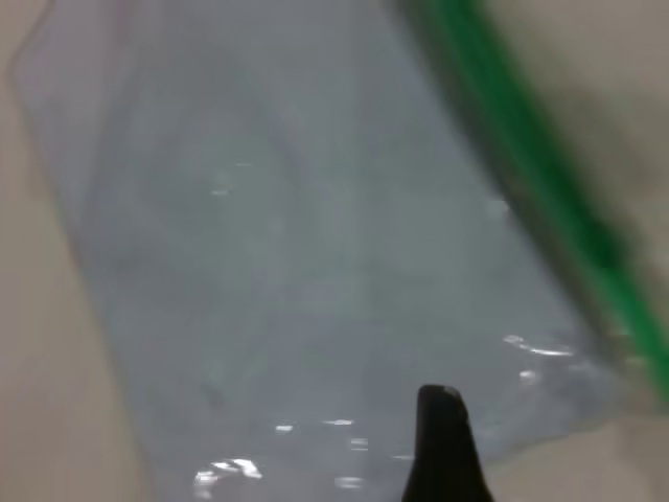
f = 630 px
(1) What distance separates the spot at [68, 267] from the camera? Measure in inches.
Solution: 12.2
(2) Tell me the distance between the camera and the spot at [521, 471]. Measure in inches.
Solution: 7.1
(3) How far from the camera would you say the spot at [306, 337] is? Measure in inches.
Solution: 8.6
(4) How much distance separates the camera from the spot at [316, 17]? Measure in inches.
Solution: 8.1
